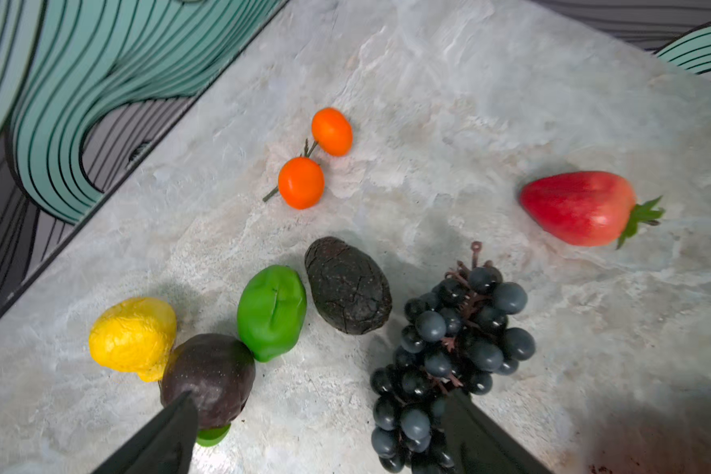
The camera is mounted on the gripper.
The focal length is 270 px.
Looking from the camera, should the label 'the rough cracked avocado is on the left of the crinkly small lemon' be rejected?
yes
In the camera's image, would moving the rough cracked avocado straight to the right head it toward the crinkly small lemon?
no
